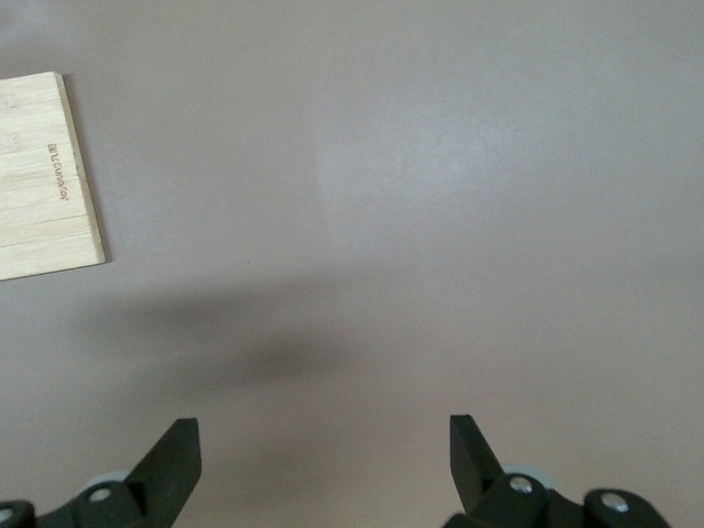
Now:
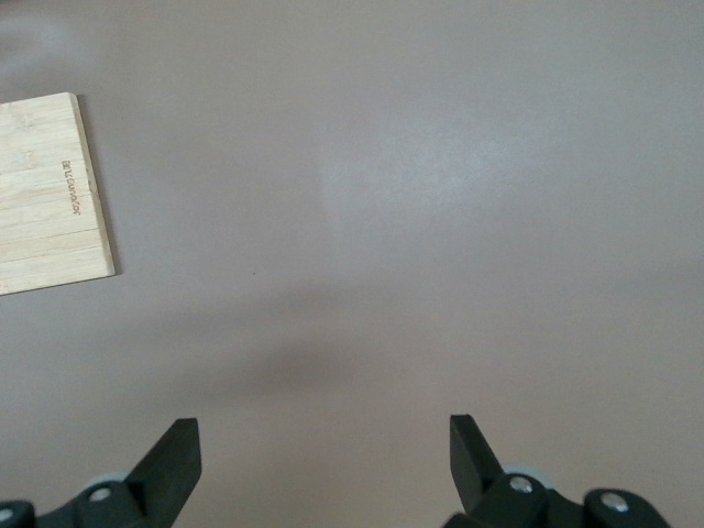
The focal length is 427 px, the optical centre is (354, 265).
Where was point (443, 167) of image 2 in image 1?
[443, 154]
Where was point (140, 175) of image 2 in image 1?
[130, 160]
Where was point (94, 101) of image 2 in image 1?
[80, 82]
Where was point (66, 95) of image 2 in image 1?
[51, 74]
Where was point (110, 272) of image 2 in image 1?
[100, 259]
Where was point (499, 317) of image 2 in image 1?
[499, 307]
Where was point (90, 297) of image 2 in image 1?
[80, 285]
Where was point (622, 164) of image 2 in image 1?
[626, 151]
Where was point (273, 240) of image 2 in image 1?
[268, 227]
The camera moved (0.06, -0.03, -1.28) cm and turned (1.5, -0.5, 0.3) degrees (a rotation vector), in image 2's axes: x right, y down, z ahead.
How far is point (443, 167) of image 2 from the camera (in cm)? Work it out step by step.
In image 1: (443, 154)
Lens distortion: small
With the camera's turn undone = (443, 154) rotated by (-1.5, 0.5, -0.3) degrees = (446, 165)
Shift in x = 446 - 443 = 3 px, too small to triangulate
Depth by eye: about 54.4 cm
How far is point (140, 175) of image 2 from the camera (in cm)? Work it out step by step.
In image 1: (130, 160)
Lens distortion: small
With the camera's turn undone = (130, 160) rotated by (-1.5, 0.5, -0.3) degrees = (136, 173)
Shift in x = 136 - 140 = -4 px, too small to triangulate
Depth by eye: about 55.1 cm
